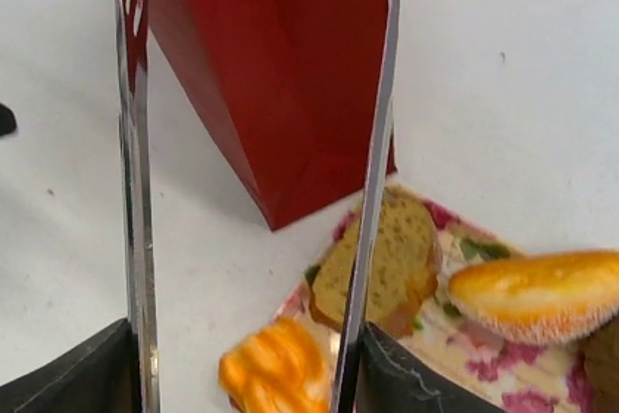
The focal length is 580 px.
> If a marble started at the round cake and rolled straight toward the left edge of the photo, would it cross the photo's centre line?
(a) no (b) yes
b
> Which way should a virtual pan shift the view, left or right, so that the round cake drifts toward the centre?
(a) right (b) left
a
